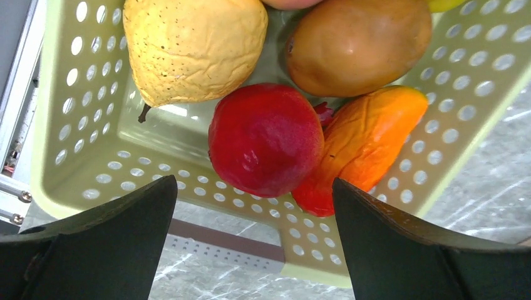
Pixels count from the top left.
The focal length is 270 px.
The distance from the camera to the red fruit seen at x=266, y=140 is 14.6 cm.
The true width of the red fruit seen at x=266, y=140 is 6.9 cm.
